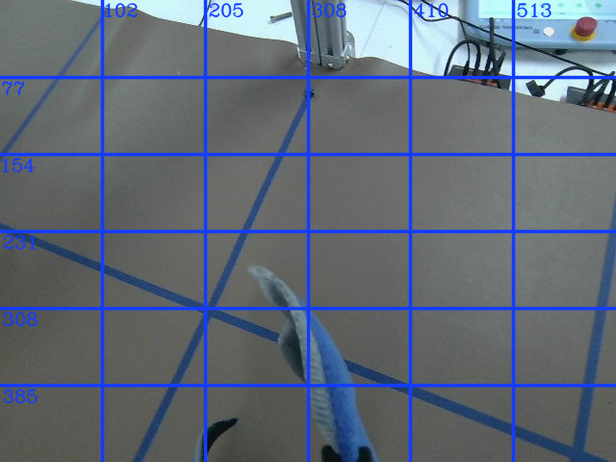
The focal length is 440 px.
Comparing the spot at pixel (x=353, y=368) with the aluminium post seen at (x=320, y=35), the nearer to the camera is the spot at pixel (x=353, y=368).
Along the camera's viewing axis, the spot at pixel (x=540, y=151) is 54 centimetres out.
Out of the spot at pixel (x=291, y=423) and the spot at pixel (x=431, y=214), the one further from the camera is the spot at pixel (x=431, y=214).
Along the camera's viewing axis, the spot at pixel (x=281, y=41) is 67 centimetres out.
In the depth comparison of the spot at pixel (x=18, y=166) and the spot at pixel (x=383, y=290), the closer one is the spot at pixel (x=383, y=290).
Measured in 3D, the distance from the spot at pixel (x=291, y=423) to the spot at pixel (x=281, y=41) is 53 centimetres.
